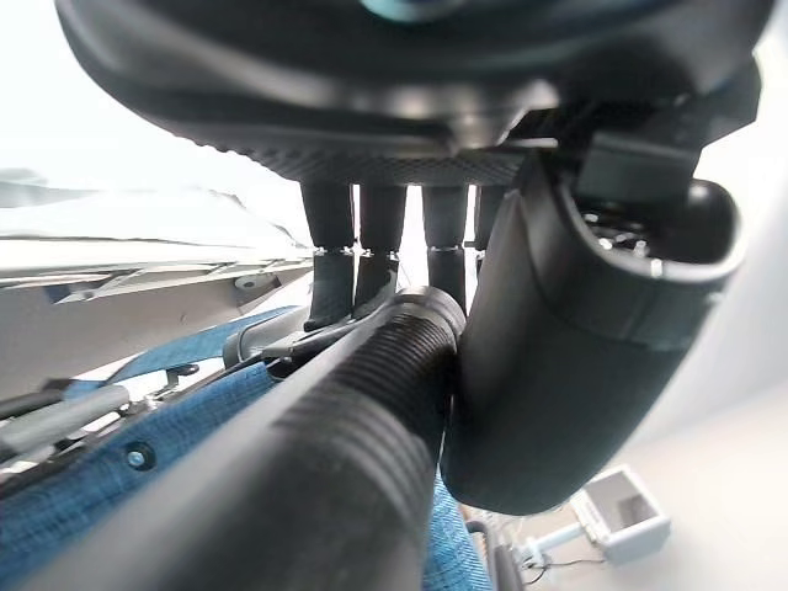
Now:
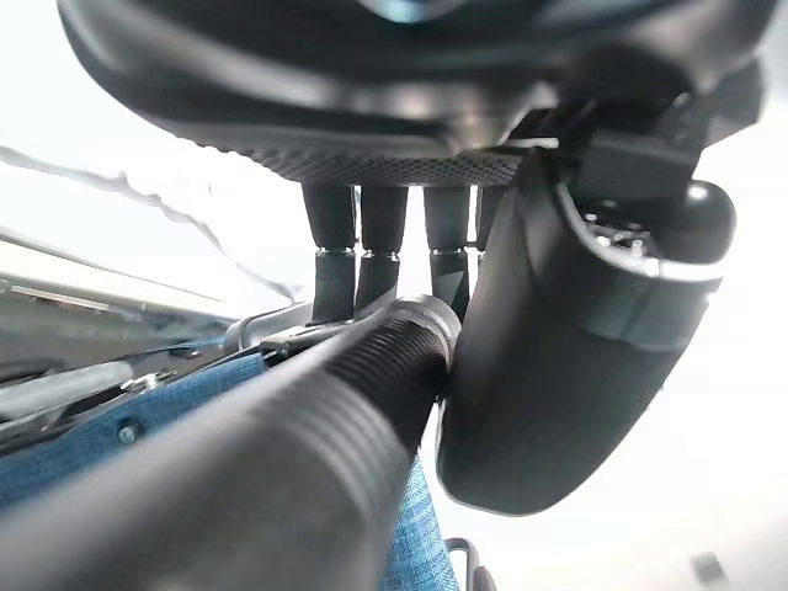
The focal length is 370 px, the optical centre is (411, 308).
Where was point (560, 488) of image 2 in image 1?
on the gripper
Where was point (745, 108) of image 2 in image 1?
on the gripper
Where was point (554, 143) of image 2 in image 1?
on the gripper
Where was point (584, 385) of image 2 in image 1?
on the gripper
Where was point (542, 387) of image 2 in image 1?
on the gripper
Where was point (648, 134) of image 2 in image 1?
on the gripper
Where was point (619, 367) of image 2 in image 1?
on the gripper
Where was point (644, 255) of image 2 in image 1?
on the gripper
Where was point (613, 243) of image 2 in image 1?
on the gripper
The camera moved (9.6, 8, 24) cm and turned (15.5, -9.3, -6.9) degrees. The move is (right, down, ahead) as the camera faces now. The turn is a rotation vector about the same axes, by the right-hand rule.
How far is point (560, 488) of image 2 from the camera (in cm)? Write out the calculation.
Same point in image 1: it moves with the camera, so can't triangulate
Depth ≈ 7.5 cm
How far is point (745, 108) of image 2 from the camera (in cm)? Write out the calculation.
Same point in image 1: it moves with the camera, so can't triangulate
Depth ≈ 5.1 cm
